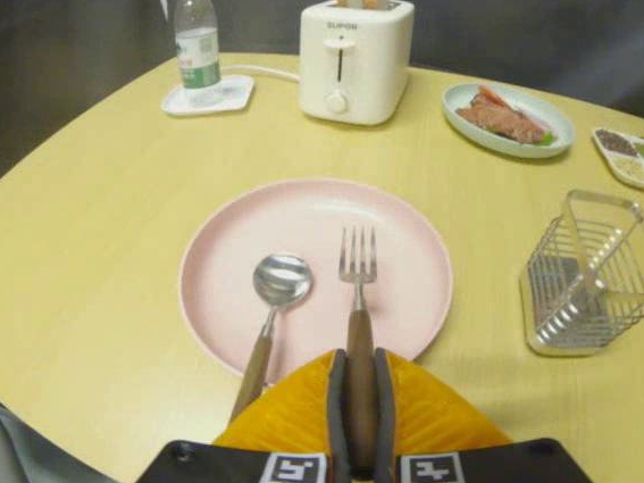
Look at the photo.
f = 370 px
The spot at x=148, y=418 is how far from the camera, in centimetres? 21.4 centimetres
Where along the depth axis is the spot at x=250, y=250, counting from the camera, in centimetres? 31.6 centimetres
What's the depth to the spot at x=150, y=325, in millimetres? 270 millimetres
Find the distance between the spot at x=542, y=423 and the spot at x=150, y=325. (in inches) 12.0 inches
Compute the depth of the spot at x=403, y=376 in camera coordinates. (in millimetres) 123 millimetres
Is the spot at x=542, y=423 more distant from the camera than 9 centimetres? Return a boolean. true
